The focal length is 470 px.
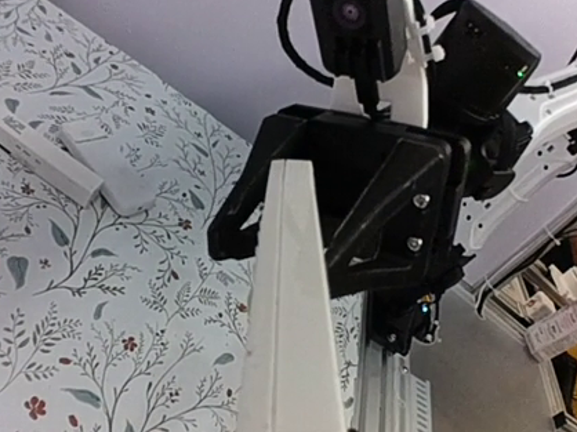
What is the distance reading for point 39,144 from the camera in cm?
42.5

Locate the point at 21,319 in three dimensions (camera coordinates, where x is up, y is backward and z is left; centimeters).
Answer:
(-8.2, -32.4, 20.9)

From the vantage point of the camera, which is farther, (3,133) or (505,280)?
(505,280)

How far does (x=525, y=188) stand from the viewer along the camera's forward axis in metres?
0.510

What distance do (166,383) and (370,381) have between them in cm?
26.0

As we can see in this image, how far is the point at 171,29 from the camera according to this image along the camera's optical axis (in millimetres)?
732

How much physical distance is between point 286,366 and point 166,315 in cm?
37.7

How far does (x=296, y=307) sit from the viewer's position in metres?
0.083

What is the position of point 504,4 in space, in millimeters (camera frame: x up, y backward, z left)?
(325, -624, -332)

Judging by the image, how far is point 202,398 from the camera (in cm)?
38.1

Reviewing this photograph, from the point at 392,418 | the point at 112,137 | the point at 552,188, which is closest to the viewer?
the point at 392,418

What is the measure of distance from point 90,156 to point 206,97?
0.348 meters

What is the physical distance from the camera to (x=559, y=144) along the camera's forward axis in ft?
1.550

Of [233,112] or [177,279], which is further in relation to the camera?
[233,112]

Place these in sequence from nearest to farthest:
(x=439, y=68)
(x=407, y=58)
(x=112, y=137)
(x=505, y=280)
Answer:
(x=407, y=58) → (x=439, y=68) → (x=112, y=137) → (x=505, y=280)

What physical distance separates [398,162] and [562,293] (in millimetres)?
1352

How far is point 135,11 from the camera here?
0.725 metres

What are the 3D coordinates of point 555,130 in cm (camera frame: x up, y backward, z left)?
(7.5, -36.8, -23.7)

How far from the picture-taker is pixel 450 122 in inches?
10.62

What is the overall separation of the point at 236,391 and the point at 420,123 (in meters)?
0.296

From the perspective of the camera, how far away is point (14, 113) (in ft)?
1.515

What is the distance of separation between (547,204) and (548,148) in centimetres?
33.9

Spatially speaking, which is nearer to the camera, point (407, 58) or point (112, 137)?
point (407, 58)
